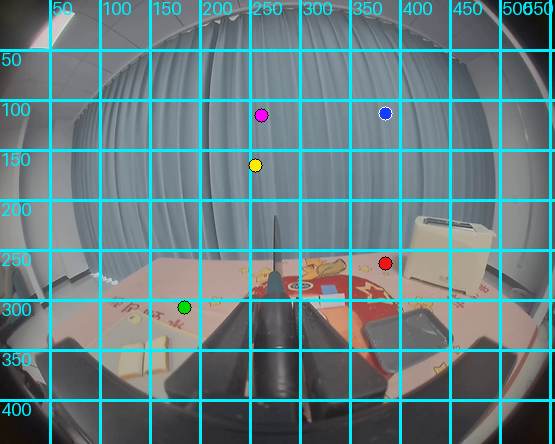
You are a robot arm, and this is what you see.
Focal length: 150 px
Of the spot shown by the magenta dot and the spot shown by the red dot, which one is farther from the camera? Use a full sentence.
Of the spot shown by the red dot and the spot shown by the magenta dot, the one farther from the camera is the spot shown by the magenta dot.
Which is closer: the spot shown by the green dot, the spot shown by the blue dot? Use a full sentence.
When the spot shown by the green dot and the spot shown by the blue dot are compared by distance to the camera, the closer is the spot shown by the green dot.
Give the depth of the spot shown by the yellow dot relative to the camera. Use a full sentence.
From the lens, the spot shown by the yellow dot is about 0.975 m away.
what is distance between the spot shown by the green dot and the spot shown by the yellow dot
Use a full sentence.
Measured point to point, the spot shown by the green dot and the spot shown by the yellow dot are 0.905 m apart.
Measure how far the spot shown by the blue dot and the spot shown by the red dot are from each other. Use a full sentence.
The direct distance between the spot shown by the blue dot and the spot shown by the red dot works out to 1.022 m.
